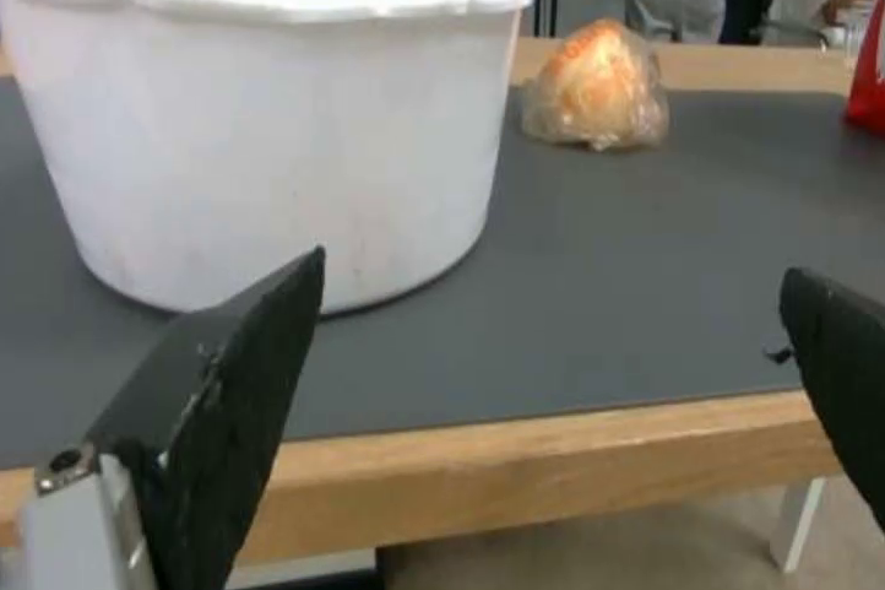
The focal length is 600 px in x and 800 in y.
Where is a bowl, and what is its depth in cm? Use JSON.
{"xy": [259, 101], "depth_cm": 19.5}
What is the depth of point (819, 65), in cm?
79.0
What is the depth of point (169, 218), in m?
0.21
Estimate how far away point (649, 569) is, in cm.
115.8
